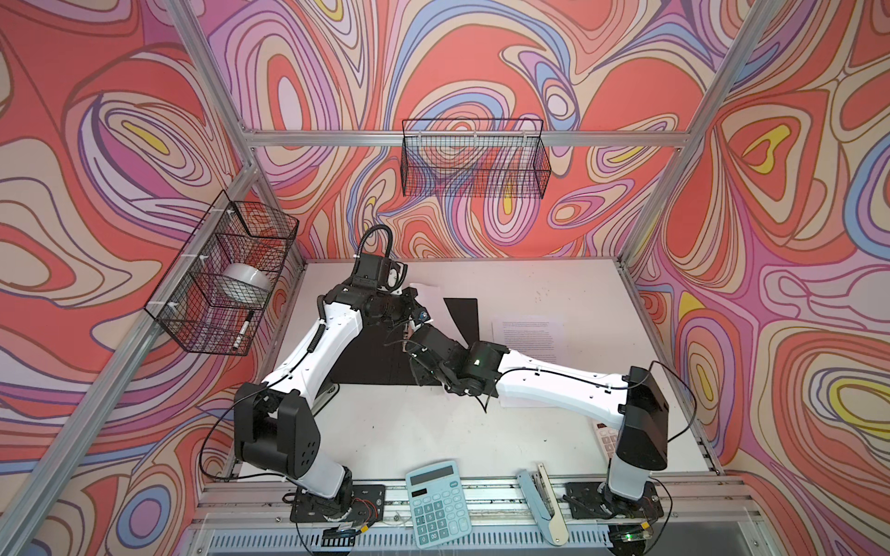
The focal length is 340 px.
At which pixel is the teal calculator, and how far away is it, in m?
(437, 499), 0.734 m
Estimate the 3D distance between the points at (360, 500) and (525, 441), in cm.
40.3
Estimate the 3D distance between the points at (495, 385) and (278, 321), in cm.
86.9
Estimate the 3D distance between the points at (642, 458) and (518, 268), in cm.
83.0
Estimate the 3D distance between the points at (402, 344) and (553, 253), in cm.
66.5
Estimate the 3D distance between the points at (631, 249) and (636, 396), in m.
0.871
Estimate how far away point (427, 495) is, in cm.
74.0
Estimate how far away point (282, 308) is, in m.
1.154
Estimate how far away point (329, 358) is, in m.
0.516
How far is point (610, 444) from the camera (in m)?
0.816
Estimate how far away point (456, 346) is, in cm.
58.3
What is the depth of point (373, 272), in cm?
65.7
